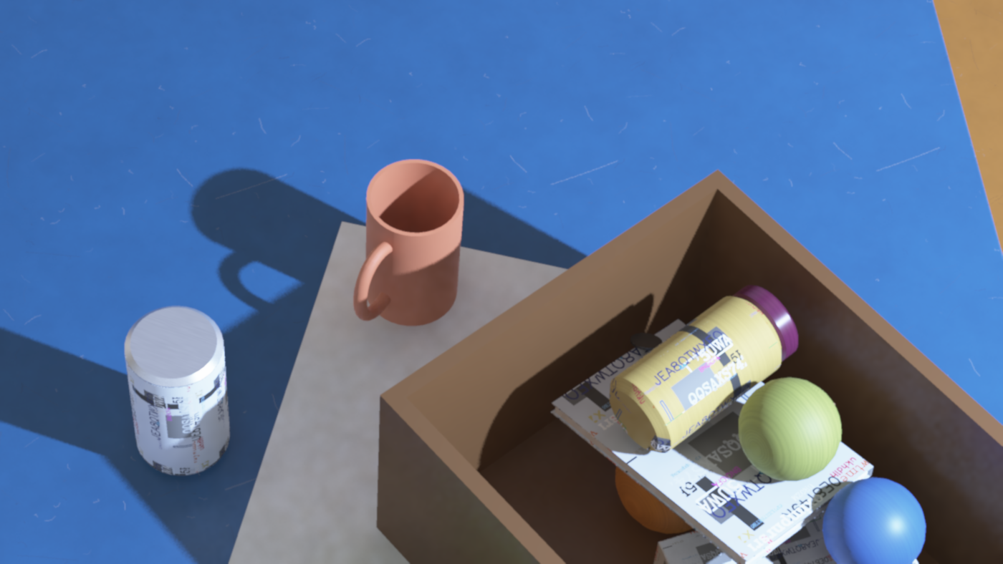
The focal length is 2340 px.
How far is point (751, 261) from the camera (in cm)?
162.4
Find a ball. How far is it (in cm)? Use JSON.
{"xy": [873, 524], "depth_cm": 150.4}
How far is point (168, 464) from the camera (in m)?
1.634
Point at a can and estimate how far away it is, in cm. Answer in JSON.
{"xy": [178, 389], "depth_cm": 155.5}
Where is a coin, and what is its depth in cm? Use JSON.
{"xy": [645, 341], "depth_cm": 163.5}
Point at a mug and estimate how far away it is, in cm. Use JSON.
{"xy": [407, 260], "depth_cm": 166.8}
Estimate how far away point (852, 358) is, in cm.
158.6
